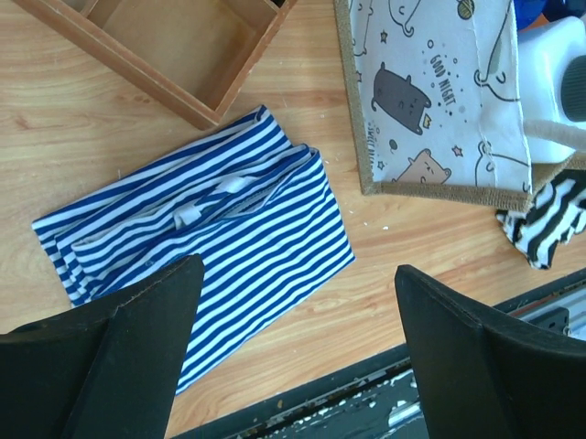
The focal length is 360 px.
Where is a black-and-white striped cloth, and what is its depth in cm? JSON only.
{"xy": [556, 217], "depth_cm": 47.0}
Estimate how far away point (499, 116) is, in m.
0.208
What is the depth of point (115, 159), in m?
0.247
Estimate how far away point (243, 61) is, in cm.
23.8
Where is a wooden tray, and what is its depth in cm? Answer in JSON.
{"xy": [189, 52], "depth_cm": 25.8}
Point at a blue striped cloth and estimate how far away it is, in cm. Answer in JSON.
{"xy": [241, 198], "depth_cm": 26.6}
